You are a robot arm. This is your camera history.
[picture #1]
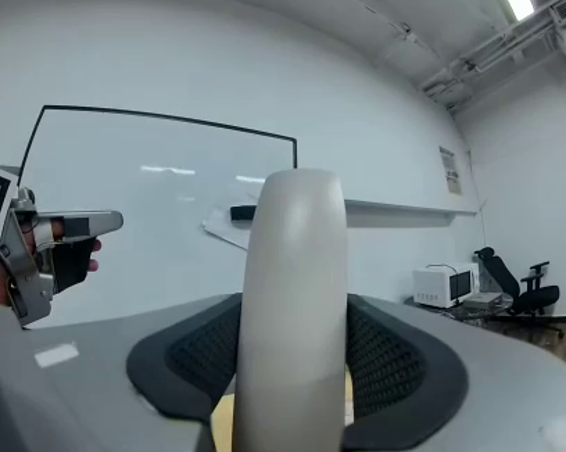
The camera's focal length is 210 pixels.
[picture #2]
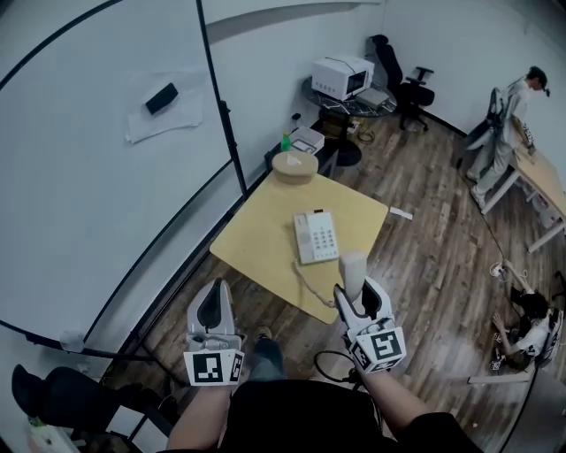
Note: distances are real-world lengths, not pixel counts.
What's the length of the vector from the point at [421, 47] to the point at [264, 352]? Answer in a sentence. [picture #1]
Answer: A straight line from the point at [421, 47] to the point at [264, 352] would be 2.71 m long.
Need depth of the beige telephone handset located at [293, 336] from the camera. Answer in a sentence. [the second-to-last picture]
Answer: The z-distance from the camera to the beige telephone handset located at [293, 336] is 0.08 m.
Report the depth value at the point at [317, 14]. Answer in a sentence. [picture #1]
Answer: Relative to the camera, the point at [317, 14] sits at a depth of 1.32 m.
